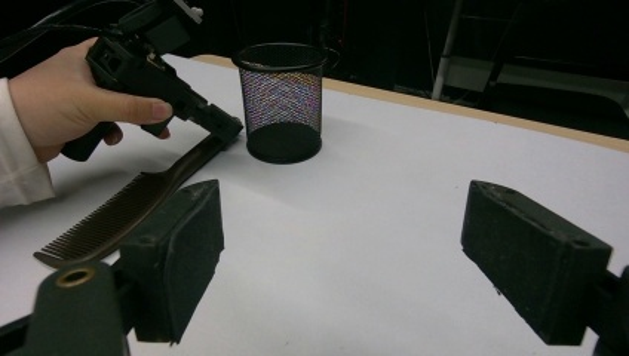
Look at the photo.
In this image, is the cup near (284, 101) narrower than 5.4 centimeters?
no
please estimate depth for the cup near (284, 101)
approx. 29 centimeters
